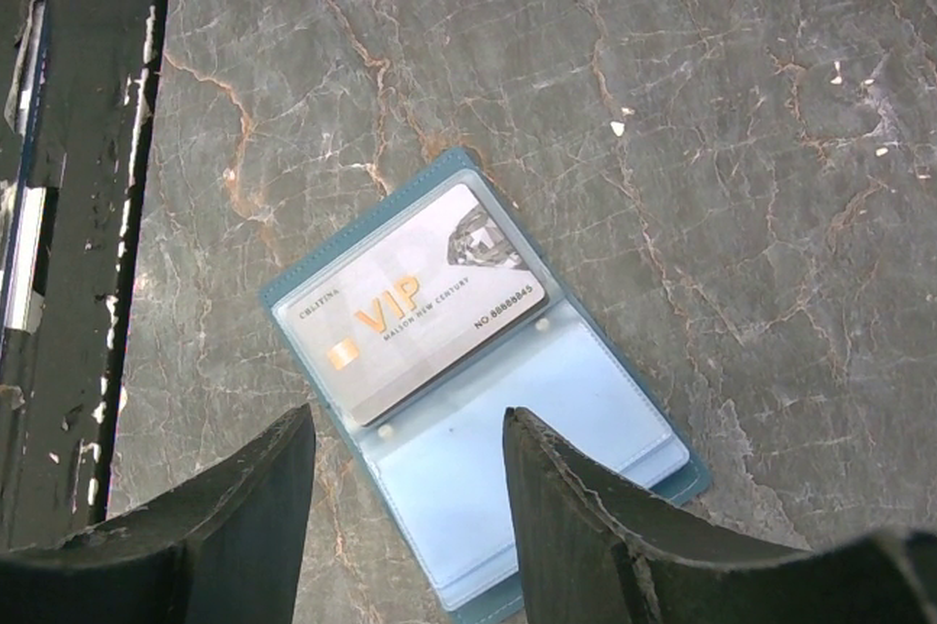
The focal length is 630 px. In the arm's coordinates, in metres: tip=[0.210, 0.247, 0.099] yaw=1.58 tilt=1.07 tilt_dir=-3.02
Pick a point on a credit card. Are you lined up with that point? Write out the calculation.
Credit card: at (410, 307)
Where the gripper would land if lowered vertically: (452, 433)
Gap right in the picture ≈ -0.015 m
Gap up in the picture ≈ 0.046 m
Picture right, in the arm's axes = (cos(yaw), sin(yaw)) = (cos(1.58), sin(1.58)) = (-0.009, 1.000)
Picture up, in the arm's axes = (-sin(yaw), cos(yaw)) = (-1.000, -0.009)
Move = gap right × picture right + gap up × picture up = -0.015 × (-0.009, 1.000) + 0.046 × (-1.000, -0.009) = (-0.046, -0.015) m
Target = tip + move = (0.210, 0.247) + (-0.046, -0.015) = (0.164, 0.232) m
Length of the move = √((-0.046)² + (-0.015)²) = 0.048 m
Lined up (within 0.02 m)? 0.048 ≥ 0.02, so no
